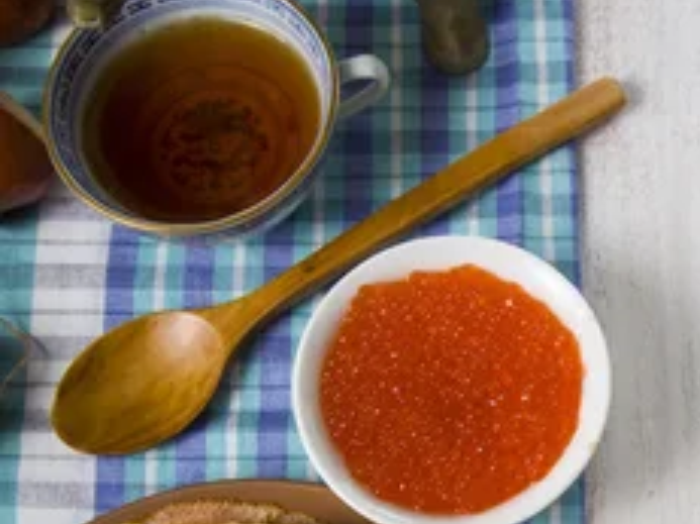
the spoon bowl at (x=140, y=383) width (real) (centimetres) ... 4.0
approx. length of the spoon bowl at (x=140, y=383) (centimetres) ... 6.4
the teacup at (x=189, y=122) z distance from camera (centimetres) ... 81.4
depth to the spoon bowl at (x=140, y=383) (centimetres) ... 80.2
